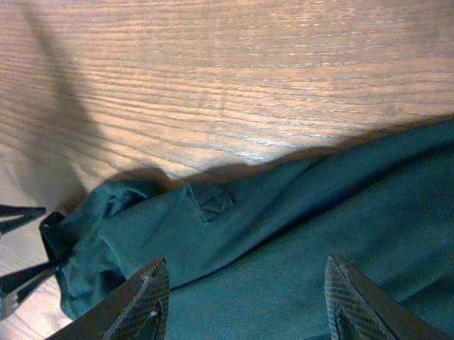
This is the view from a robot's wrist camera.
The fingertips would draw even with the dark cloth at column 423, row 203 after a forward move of 103 millimetres.
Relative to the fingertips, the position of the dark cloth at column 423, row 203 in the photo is higher.
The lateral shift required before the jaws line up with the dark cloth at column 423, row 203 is 117 millimetres right.
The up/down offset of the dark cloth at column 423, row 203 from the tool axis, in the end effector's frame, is 34 millimetres down.
